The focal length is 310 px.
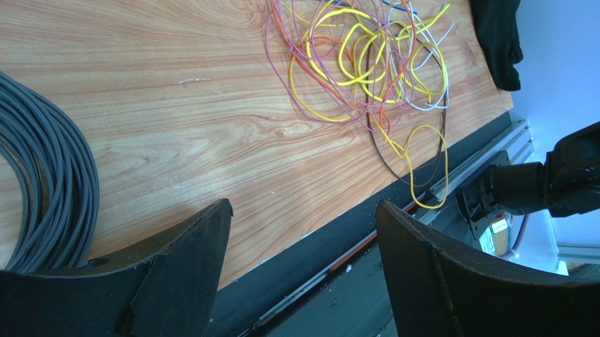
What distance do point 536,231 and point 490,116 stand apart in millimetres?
254

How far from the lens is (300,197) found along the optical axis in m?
0.216

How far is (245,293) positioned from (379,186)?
151 millimetres

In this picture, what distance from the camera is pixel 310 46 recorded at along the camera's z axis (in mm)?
242

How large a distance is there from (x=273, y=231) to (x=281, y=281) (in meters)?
0.038

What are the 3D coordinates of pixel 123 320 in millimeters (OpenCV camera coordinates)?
(-37, 31, 62)

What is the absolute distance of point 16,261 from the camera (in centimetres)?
11.3

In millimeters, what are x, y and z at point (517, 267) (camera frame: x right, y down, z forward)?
(51, 23, 72)

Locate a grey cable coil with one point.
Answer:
[49,189]

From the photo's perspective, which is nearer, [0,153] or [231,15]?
[0,153]

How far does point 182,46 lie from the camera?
174 millimetres

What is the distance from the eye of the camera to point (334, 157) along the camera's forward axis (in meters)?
0.244

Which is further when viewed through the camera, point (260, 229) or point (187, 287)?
point (260, 229)

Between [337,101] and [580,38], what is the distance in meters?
0.574

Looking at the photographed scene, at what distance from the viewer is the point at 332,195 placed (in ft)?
0.777

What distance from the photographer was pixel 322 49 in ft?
0.825

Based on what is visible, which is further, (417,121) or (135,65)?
(417,121)

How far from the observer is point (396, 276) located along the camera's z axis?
115 millimetres
